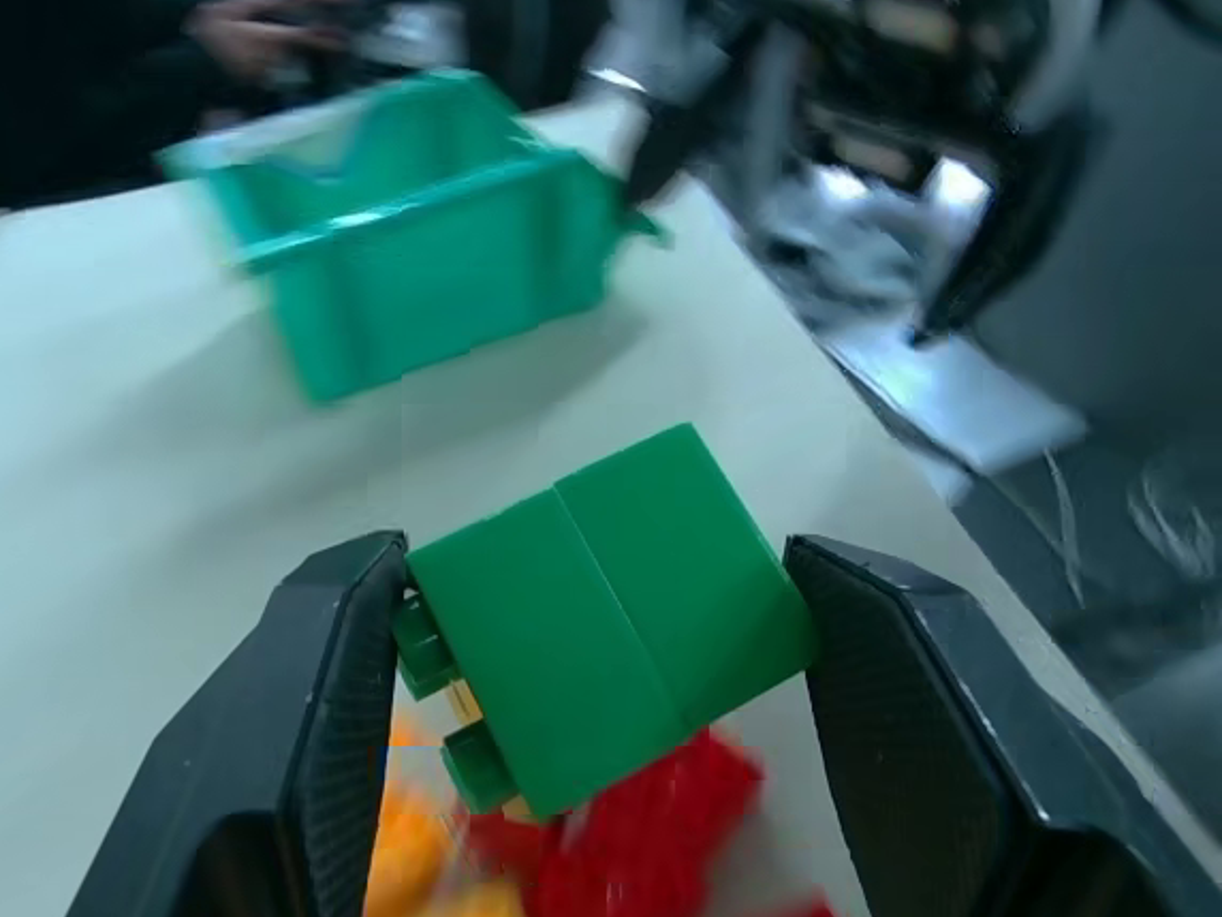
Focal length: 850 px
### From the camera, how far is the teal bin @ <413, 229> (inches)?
12.6 inches

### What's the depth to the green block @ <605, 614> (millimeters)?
96 millimeters

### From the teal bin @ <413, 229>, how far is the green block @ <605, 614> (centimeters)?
25.9 centimeters

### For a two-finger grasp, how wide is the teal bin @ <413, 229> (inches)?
5.4 inches

